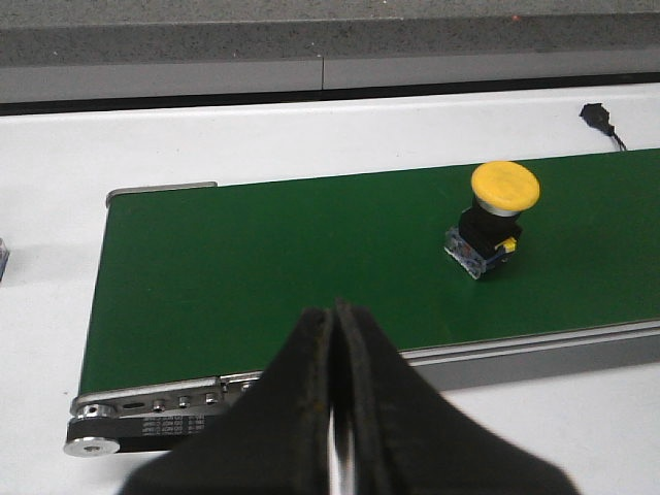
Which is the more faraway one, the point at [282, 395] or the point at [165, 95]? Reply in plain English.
Seen from the camera, of the point at [282, 395] and the point at [165, 95] the further one is the point at [165, 95].

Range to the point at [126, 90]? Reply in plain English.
Looking through the camera, the point at [126, 90] is about 52.9 cm away.

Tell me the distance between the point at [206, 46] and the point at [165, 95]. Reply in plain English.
The point at [206, 46] and the point at [165, 95] are 8.2 cm apart.

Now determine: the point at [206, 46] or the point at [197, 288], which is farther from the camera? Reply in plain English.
Checking the point at [206, 46] against the point at [197, 288], the farther from the camera turns out to be the point at [206, 46].

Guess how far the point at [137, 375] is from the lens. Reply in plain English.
The z-distance from the camera to the point at [137, 375] is 28.8 cm.

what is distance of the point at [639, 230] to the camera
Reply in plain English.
From where the picture was taken, the point at [639, 230] is about 36.4 cm away.

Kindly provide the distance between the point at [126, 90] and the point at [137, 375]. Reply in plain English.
The actual distance between the point at [126, 90] and the point at [137, 375] is close to 34.6 cm.

